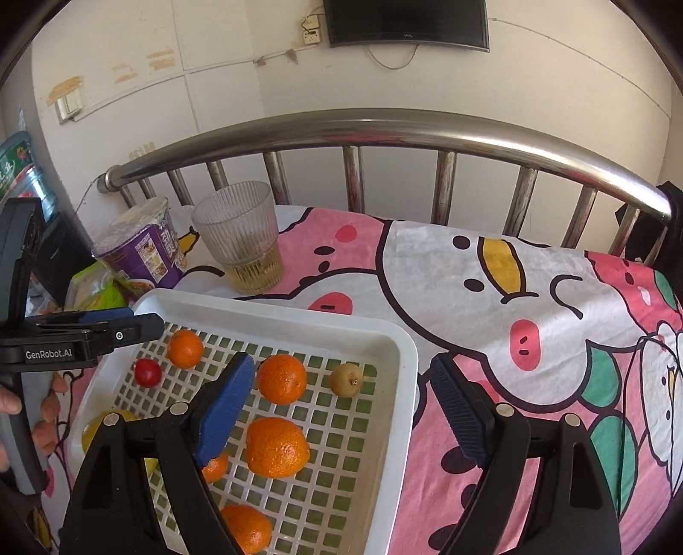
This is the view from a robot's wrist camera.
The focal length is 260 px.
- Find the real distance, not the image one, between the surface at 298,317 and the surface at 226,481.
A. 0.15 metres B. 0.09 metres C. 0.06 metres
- A.
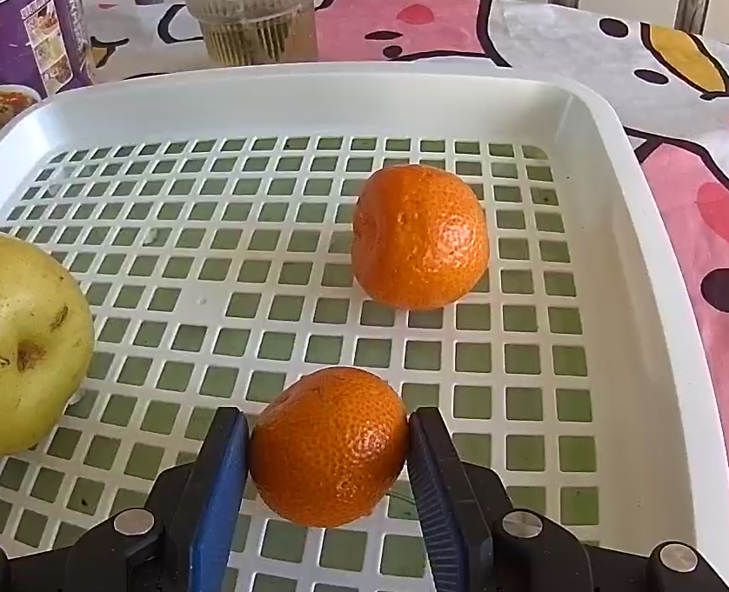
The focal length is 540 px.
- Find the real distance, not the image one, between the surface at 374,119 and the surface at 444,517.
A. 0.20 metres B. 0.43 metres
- A.
